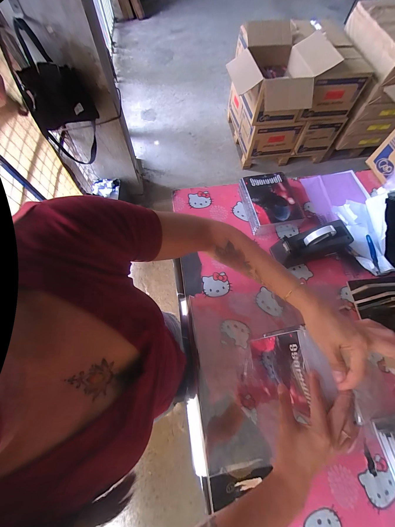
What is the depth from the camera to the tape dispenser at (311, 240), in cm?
61.4
